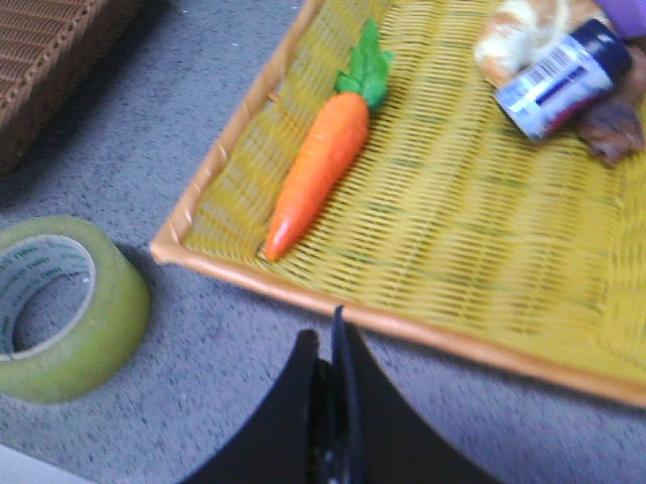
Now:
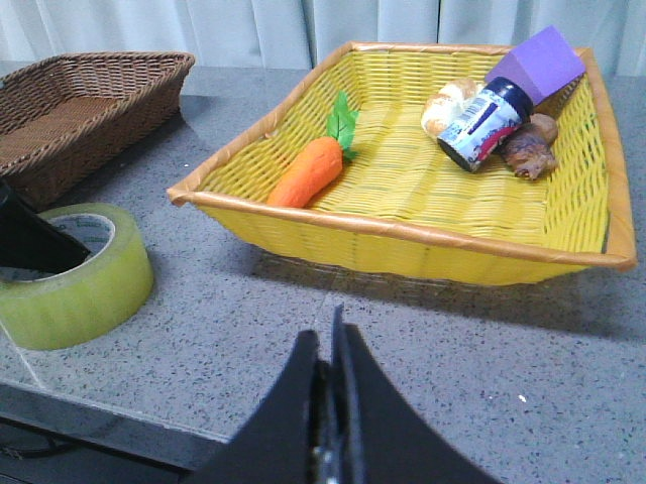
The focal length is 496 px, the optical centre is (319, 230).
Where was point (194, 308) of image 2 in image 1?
[198, 350]
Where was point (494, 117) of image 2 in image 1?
[576, 85]
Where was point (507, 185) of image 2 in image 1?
[575, 166]
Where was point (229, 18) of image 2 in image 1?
out of view
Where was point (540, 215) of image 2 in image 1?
[610, 227]
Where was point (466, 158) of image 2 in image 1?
[529, 135]
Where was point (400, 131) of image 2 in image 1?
[443, 52]
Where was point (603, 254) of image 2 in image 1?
out of view
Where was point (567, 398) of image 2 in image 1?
out of view
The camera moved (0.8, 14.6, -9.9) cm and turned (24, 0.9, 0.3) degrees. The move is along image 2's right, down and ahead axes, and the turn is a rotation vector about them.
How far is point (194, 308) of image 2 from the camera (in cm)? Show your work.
Match in image 1: (198, 350)
Lens distortion: small
Without the rotation = (198, 350) rotated by (-24, -0.9, -0.3) degrees = (162, 614)
Shift in y = 614 - 308 = 306 px
Pixels from centre = 614 - 230 = 384 px
Depth = (focal length * move down - pixels from centre * move ahead) / shift = (496 * 14.6 - 384 * (-9.9)) / 306 = (7241.6 - (-3801.6)) / 306 = 11043.2 / 306 = 36.1 cm
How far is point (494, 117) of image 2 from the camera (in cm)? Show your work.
Match in image 1: (576, 85)
Lens distortion: small
Without the rotation = (576, 85) rotated by (-24, -0.9, -0.3) degrees = (558, 296)
Shift in y = 296 - 117 = 179 px
Pixels from centre = 296 - 230 = 66 px
Depth = (focal length * move down - pixels from centre * move ahead) / shift = (496 * 14.6 - 66 * (-9.9)) / 179 = (7241.6 - (-653.4)) / 179 = 7895 / 179 = 44.1 cm
